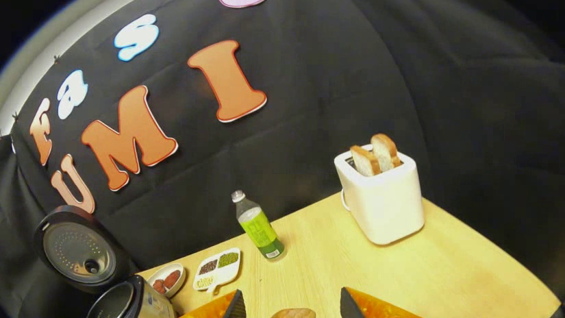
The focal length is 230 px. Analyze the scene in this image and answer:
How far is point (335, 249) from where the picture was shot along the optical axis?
1.512 ft

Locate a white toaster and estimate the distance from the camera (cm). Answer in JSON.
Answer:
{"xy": [384, 194], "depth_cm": 35.9}

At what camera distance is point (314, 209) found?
0.719 metres

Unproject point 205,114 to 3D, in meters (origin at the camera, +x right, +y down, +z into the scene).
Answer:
(-0.251, -0.172, 0.679)

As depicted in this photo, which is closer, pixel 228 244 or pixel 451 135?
pixel 451 135

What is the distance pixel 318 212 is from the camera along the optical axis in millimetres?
687

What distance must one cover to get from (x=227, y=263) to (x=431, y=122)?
2.824ft

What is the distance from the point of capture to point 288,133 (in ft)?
2.350

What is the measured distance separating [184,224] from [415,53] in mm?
1089

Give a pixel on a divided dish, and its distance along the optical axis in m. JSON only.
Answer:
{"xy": [216, 268], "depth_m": 0.546}

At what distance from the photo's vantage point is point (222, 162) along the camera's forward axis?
2.355ft

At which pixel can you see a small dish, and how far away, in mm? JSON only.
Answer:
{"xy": [166, 280], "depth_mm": 563}

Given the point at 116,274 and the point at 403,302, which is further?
the point at 116,274

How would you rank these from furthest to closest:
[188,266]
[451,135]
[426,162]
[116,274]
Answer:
1. [426,162]
2. [188,266]
3. [451,135]
4. [116,274]

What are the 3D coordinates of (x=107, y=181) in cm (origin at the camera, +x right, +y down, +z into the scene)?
(-70.9, 6.4, 68.0)

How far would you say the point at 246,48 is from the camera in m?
0.644

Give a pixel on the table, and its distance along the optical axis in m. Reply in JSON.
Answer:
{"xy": [463, 273], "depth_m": 0.217}

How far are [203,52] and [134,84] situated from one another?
278mm

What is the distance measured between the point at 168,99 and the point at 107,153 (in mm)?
344

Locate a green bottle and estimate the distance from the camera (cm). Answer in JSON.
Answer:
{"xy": [259, 227], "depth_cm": 49.0}

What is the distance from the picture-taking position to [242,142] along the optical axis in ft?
2.329

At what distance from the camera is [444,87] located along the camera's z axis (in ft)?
1.709

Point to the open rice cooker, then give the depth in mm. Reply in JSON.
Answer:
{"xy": [120, 307], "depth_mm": 240}
